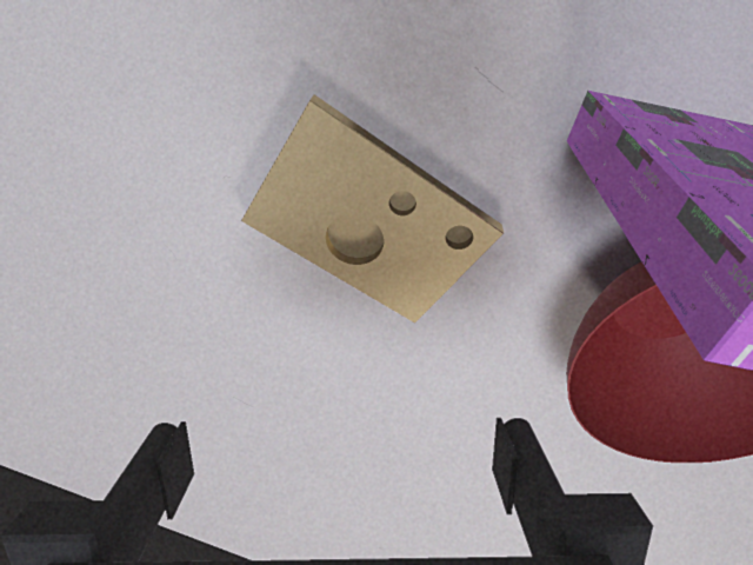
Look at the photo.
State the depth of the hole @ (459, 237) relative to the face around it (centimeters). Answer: 0.7 centimeters.
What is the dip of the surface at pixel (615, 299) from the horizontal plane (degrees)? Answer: 78 deg.
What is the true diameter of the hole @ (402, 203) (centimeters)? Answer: 1.4 centimeters.
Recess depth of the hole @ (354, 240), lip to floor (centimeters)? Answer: 0.7 centimeters.
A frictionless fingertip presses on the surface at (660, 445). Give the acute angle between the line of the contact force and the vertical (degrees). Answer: 76 deg.
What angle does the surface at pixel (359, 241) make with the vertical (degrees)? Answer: 90 deg.
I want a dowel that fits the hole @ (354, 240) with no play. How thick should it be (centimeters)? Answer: 3.2 centimeters.
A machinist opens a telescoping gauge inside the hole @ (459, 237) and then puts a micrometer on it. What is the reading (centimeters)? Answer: 1.5 centimeters.
